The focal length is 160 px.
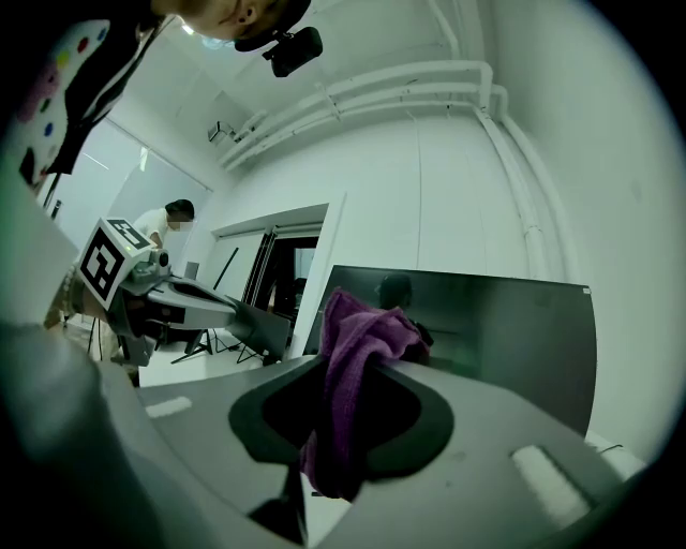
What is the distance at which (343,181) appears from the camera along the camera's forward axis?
110.8 cm

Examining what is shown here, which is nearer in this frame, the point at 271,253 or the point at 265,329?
the point at 265,329

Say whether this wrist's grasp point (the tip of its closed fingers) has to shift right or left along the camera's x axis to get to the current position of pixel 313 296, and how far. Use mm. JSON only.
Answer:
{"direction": "left", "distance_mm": 150}

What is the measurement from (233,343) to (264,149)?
226.8 cm

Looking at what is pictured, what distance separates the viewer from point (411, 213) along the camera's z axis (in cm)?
80.2

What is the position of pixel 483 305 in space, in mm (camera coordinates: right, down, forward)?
(263, 63, 241)

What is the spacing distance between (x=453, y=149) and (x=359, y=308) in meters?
1.322

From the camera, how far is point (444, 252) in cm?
67.0

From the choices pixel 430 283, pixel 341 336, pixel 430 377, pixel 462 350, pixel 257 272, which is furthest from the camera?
pixel 257 272

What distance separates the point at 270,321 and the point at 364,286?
69.6cm

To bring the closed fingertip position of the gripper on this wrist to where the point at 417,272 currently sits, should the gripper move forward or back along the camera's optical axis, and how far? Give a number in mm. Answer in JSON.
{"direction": "forward", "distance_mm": 224}

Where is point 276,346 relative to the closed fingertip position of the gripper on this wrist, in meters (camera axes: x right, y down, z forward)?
(-0.342, 0.344, 0.663)

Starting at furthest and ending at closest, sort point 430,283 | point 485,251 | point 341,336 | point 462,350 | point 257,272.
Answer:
point 257,272 > point 485,251 > point 430,283 > point 462,350 > point 341,336

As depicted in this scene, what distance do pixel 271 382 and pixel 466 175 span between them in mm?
1176

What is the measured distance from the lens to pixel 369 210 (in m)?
0.923

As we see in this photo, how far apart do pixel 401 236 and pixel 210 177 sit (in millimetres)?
3000

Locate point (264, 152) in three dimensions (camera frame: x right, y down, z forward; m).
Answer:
(-1.323, -2.007, 2.218)

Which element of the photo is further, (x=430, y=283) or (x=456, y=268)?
(x=456, y=268)

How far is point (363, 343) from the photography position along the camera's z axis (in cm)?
9.3

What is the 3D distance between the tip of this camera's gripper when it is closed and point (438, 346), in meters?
0.241

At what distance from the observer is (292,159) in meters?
1.658

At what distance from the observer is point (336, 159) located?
1263 millimetres

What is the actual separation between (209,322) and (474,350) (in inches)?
15.45

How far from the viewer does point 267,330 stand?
32.59 inches

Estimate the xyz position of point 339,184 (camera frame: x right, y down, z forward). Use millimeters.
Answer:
(-24, -642, 1117)

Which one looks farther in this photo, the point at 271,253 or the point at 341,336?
the point at 271,253

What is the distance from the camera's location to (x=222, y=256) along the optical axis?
6.182ft
